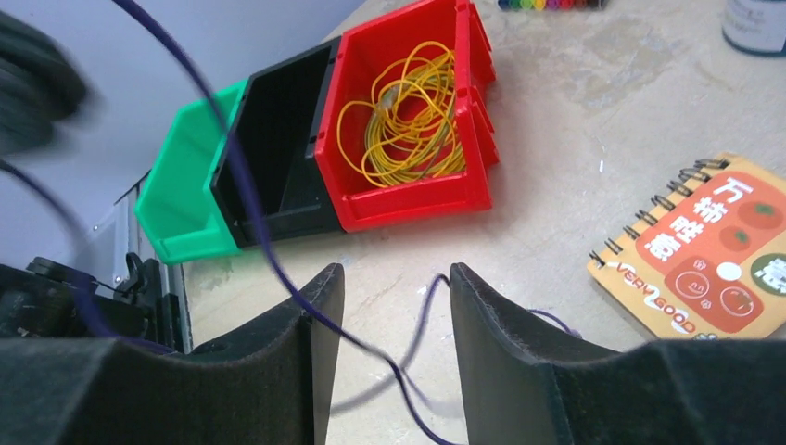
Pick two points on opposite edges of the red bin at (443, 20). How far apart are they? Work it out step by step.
True size ≈ 12.4 cm
Edge pixels: (319, 127), (483, 99)
Size in pixels = √((483 - 319)² + (127 - 99)²) = 166 px
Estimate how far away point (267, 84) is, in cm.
41.5
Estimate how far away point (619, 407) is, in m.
0.04
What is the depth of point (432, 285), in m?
0.30
